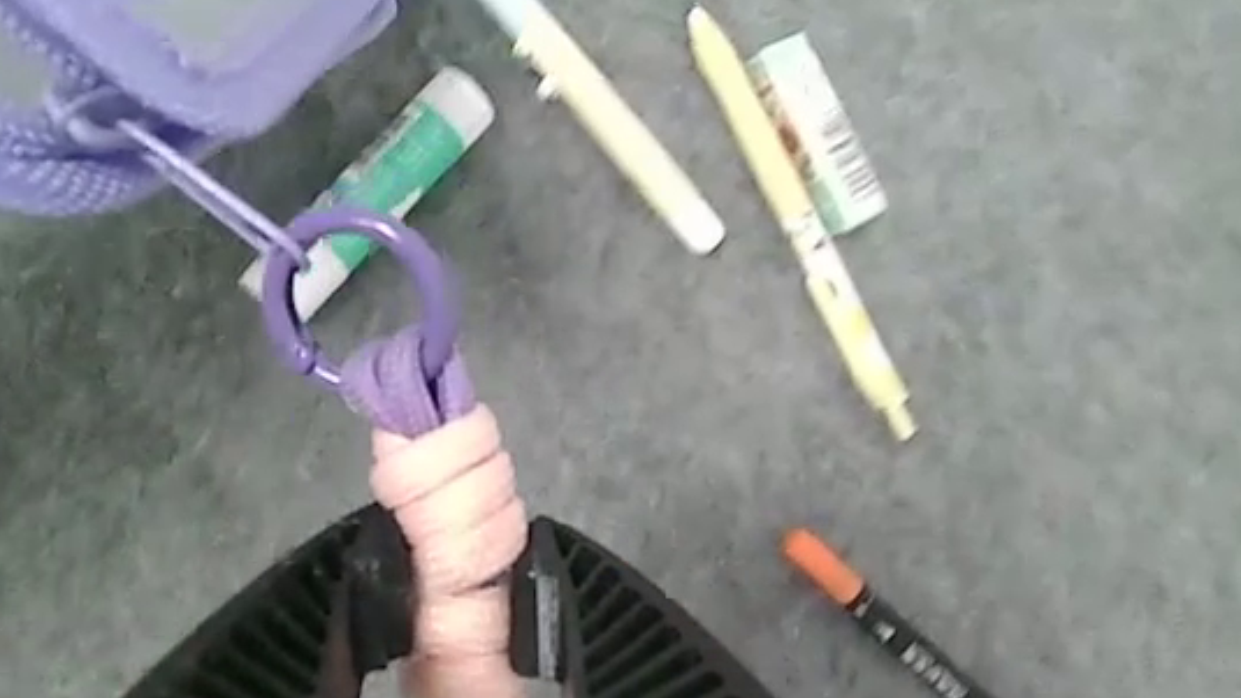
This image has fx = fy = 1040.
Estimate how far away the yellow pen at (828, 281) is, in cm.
31.5
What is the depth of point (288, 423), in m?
0.279
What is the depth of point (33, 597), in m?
0.261
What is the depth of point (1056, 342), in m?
0.345
